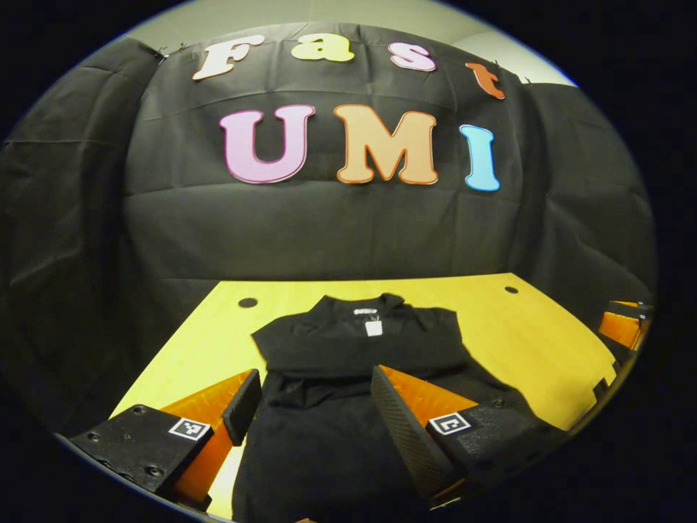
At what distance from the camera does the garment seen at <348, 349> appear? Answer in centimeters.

35.1 cm.

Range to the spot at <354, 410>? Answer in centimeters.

25.6 cm.

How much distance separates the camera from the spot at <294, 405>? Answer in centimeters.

24.9 cm.

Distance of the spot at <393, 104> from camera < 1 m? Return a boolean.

True

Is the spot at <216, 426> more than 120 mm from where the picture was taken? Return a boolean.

False

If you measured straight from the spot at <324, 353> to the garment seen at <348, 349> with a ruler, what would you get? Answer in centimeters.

4.1 cm.

